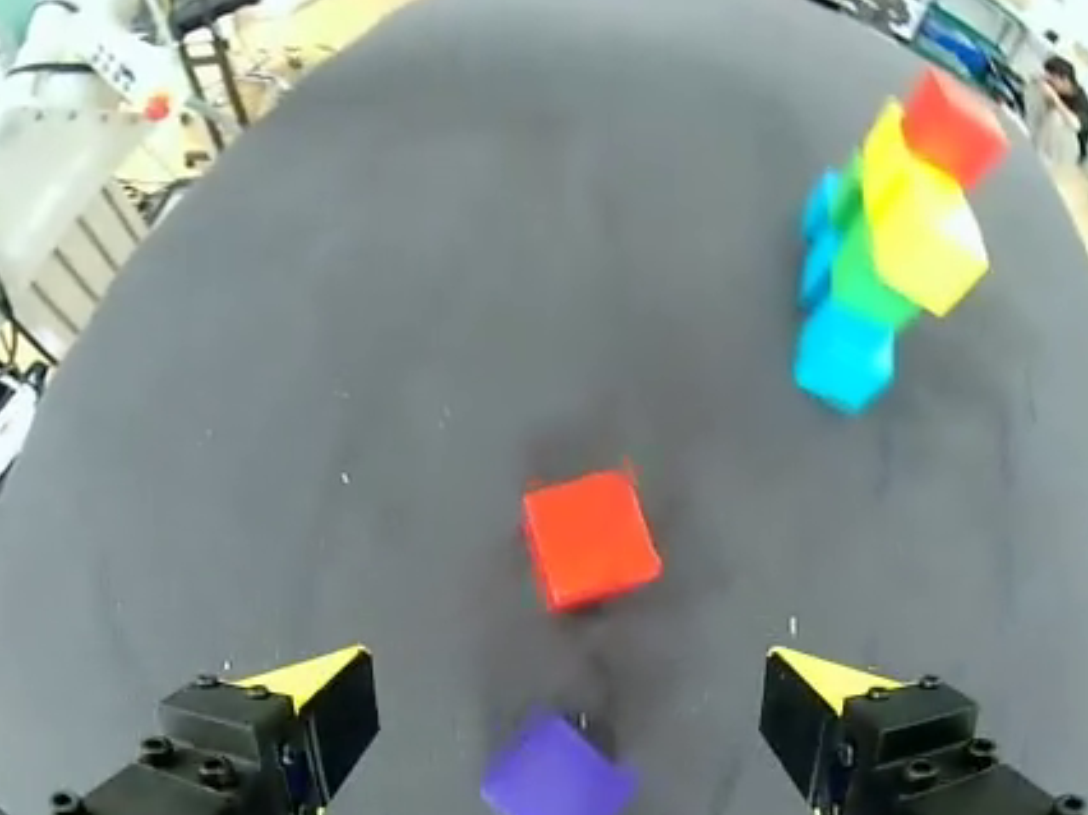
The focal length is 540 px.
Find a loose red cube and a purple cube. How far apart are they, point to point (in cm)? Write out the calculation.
Loose red cube: at (591, 540), depth ≈ 14.6 cm
Purple cube: at (558, 785), depth ≈ 12.0 cm
Difference across the image ≈ 6.1 cm
Depth difference = 14.6 - 12.0 = 2.6 cm
Straight-line distance = √(difference across the image² + depth difference²) = √(6.1² + 2.6²) = 6.6 cm
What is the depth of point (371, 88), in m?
0.256
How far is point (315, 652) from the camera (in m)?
0.151
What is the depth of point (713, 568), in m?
0.177
